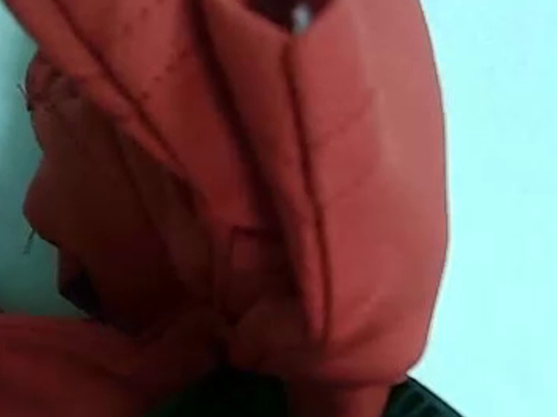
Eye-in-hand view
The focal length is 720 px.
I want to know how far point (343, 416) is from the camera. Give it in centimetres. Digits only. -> 11.1
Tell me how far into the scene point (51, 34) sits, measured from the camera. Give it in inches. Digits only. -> 3.8
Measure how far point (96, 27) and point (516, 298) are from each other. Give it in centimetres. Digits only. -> 11.4
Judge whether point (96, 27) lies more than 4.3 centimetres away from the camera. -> Yep.
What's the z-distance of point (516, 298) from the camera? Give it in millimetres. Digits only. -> 165
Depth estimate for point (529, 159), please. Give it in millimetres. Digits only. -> 167
